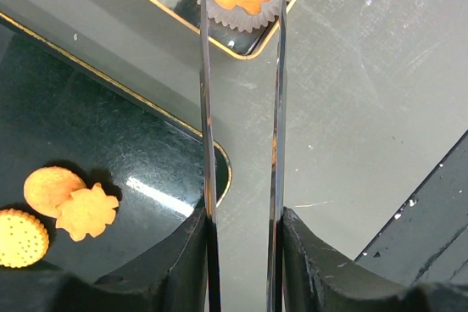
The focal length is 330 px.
Query: Camera stays still; the black tray at pixel column 41, row 110 moves. Right or left to be horizontally centred?
Result: Right
Query: Gripper fingertips to the orange cookie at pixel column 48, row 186, straight line: at most 30 cm?
Result: Yes
Query: Image question: is the orange cookie up or down from the black tray at pixel column 41, row 110?
Result: Down
